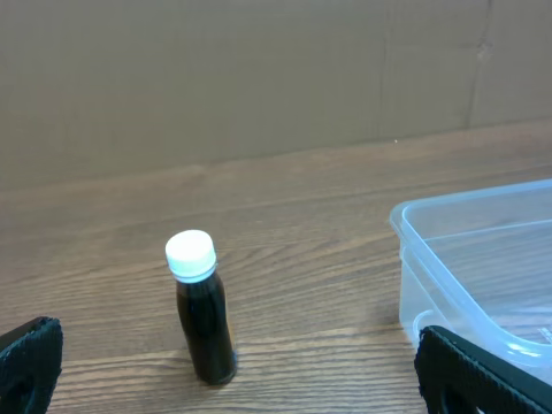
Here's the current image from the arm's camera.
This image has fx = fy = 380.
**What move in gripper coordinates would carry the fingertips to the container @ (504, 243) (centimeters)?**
The fingertips will meet the container @ (504, 243) after a gripper-frame move of 20.6 cm to the right, 7.8 cm down and 17.5 cm forward.

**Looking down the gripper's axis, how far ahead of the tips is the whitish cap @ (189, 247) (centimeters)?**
I'd say 12.6 cm.

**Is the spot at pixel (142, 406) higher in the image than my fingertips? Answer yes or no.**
No.

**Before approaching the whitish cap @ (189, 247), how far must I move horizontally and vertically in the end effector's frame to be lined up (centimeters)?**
Aligning the claw with the whitish cap @ (189, 247) in the end effector's frame takes 3.0 cm to the left and 5.2 cm down.

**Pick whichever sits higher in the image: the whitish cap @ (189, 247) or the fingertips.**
In the image, the whitish cap @ (189, 247) appears higher than the fingertips.

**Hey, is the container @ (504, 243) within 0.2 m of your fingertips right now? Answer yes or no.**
no

